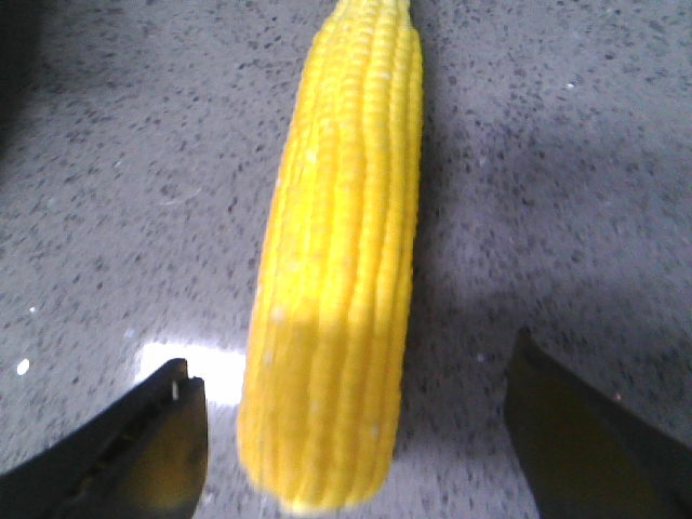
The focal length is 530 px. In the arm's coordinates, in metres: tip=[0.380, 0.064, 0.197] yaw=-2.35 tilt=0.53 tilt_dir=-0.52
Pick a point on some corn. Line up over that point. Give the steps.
Corn: pixel (318, 413)
Going straight down, the gripper lands at: (377, 374)
Error right in the picture: about -0.017 m
Error up in the picture: about -0.010 m
Picture right, in the arm's axes = (cos(yaw), sin(yaw)) = (cos(-2.35), sin(-2.35)) = (-0.703, -0.711)
Picture up, in the arm's axes = (-sin(yaw), cos(yaw)) = (0.711, -0.703)
Move = error right * picture right + error up * picture up = -0.017 * (-0.703, -0.711) + (-0.010) * (0.711, -0.703) = (0.005, 0.019) m
Goal = tip + move = (0.380, 0.064) + (0.005, 0.019) = (0.385, 0.083) m
Length of the move = sqrt(0.005^2 + 0.019^2) = 0.01965 m
Lined up before the move (within 0.02 m)? 0.01965 < 0.02, so yes
